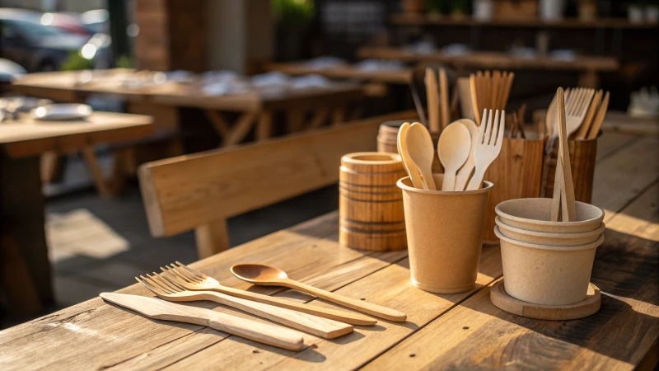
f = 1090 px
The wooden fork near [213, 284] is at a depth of 0.781 m.
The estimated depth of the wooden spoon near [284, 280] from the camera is 0.792 m.
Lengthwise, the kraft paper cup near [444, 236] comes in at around 0.085 m.
